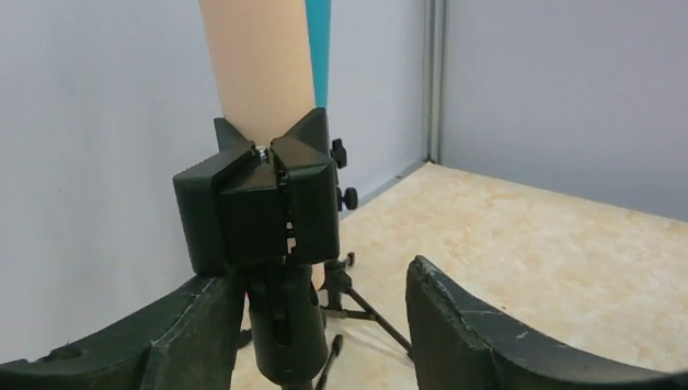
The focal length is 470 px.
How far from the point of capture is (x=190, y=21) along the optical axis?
487mm

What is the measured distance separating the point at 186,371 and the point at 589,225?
68.6 cm

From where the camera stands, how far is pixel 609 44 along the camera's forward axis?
70.0cm

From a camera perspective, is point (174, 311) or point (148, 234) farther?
point (148, 234)

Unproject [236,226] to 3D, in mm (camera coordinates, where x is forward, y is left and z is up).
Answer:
(111, 26, -7)

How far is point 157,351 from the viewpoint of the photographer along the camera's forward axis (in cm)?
7.4

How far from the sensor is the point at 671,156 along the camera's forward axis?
70.5 cm

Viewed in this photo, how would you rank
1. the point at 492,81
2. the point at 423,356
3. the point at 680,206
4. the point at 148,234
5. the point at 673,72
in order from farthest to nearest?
1. the point at 492,81
2. the point at 680,206
3. the point at 673,72
4. the point at 148,234
5. the point at 423,356

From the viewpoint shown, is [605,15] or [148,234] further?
[605,15]

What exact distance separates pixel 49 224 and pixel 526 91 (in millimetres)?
713

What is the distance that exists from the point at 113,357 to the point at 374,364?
42.2 centimetres

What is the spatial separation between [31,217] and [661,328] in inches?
24.20

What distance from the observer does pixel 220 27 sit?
0.141 meters

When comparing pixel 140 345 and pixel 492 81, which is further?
pixel 492 81

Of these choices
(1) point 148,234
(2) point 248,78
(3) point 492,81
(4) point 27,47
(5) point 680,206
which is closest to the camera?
(2) point 248,78

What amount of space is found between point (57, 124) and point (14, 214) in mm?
87

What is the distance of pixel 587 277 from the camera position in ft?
1.846

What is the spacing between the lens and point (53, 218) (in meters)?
0.423

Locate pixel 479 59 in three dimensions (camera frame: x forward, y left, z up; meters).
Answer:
(0.826, -0.230, 0.231)

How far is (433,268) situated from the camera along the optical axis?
129 mm

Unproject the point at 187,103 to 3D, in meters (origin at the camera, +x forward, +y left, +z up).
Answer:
(0.509, 0.170, 0.099)

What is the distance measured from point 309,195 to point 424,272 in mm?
40

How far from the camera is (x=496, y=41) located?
79.7 cm
